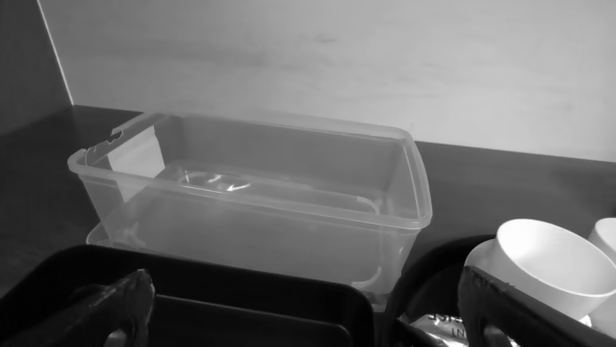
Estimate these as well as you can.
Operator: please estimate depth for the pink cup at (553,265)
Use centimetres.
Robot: 26.3 cm.
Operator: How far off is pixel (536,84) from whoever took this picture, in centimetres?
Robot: 54.9 cm.
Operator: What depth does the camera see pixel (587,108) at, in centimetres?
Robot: 56.2 cm.
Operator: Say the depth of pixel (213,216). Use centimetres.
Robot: 26.7 cm.
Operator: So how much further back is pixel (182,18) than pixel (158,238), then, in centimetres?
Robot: 25.9 cm.
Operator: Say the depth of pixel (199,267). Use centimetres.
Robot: 26.7 cm.
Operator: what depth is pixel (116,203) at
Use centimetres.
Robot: 28.4 cm.
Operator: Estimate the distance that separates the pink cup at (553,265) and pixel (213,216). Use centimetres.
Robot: 29.3 cm.
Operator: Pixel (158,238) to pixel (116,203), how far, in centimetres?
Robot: 4.9 cm.
